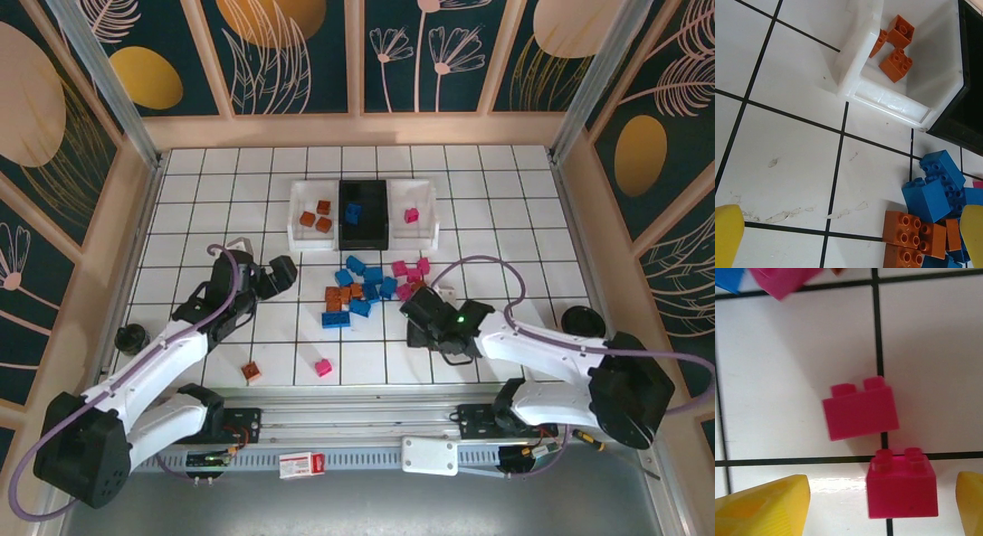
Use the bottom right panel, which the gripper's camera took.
**In the gripper's own coordinates, how far up or down is the pink brick at x=902, y=487 from its approach axis in millimetres? No need to be exact.**
Down: 2 millimeters

**Give the horizontal offset in the image from the fingertips to the pink brick at x=902, y=487. I need it in millimetres. No need to be exact.**
Right: 9 millimeters

**What's the camera's distance to the pink brick at x=902, y=487 in millimetres? No need to be exact.**
About 95 millimeters

